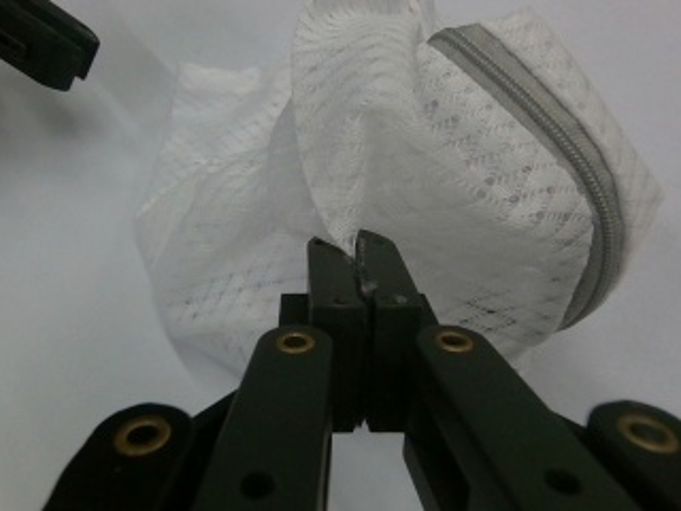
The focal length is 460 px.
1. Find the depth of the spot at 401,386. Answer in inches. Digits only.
3.2
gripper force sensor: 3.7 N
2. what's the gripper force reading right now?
3.7 N
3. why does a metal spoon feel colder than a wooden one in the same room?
metal conducts heat away from your hand faster than wood does.
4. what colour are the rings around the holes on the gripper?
they're a brassy gold colour.
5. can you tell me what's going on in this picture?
a dark gripper is pinching a white mesh bag with a grey zipper, over a plain pale surface.
